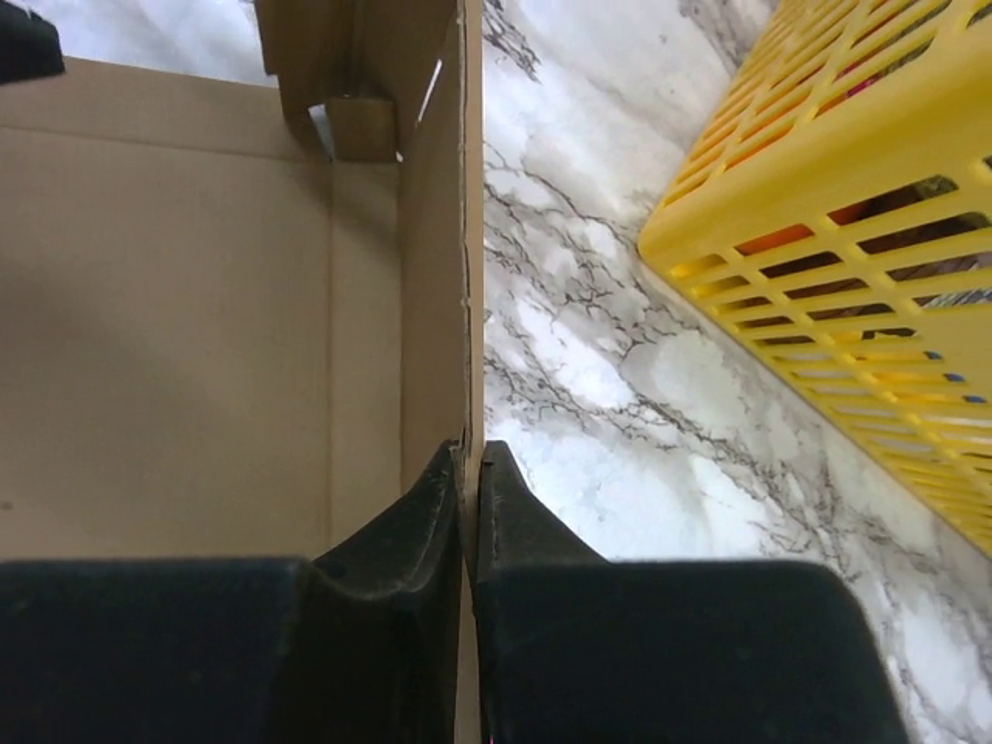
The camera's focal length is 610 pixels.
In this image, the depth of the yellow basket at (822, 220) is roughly 19.3 centimeters.
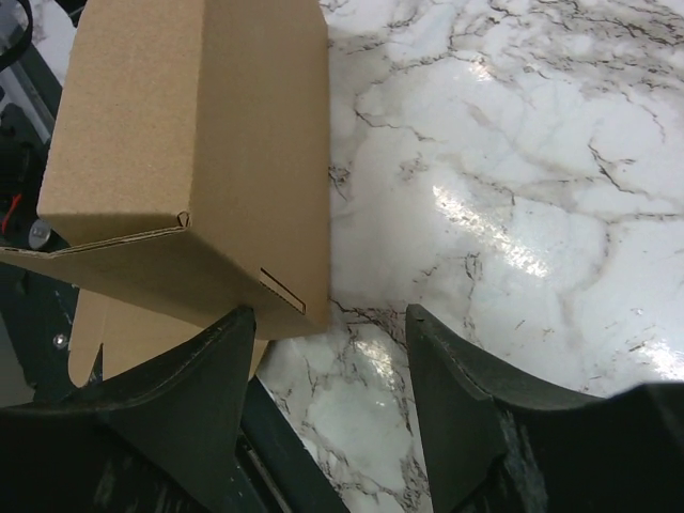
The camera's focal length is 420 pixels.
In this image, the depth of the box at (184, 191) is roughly 9.8 centimeters.
